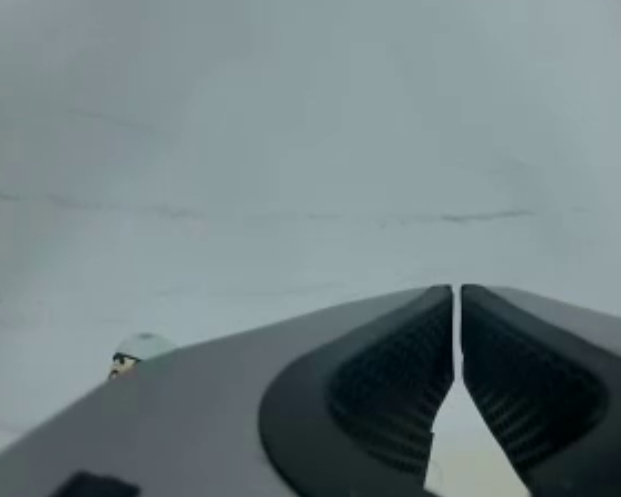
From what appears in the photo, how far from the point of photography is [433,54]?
0.511 meters

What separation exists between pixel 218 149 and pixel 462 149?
16.62 inches

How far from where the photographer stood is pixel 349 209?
52.3 centimetres

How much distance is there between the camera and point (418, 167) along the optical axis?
54.5 cm

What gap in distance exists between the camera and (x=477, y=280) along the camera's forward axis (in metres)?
0.628

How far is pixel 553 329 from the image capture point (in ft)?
0.230

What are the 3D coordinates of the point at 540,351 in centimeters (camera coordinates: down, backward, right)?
(2.8, -6.8, 4.9)

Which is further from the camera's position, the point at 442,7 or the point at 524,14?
the point at 524,14

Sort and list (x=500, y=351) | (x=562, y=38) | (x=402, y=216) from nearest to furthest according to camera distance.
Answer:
1. (x=500, y=351)
2. (x=402, y=216)
3. (x=562, y=38)

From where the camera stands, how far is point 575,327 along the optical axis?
6.7 centimetres

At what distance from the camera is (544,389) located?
0.068 metres

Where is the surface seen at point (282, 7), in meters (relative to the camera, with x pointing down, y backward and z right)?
(-0.339, -0.430, -0.068)

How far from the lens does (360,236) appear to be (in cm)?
53.7

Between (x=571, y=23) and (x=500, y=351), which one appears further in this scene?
(x=571, y=23)

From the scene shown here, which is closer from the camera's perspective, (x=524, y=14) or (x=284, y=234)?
(x=284, y=234)

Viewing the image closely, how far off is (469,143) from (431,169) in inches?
4.30

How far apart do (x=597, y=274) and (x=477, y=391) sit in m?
1.053

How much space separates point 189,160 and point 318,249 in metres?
0.213

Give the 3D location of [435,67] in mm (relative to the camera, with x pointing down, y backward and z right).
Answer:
(-324, -519, 211)

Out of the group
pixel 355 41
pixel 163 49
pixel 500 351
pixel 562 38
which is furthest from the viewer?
pixel 562 38

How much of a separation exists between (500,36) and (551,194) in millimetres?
417

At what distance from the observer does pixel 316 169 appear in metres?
0.497

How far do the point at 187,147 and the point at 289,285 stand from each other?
0.751 feet
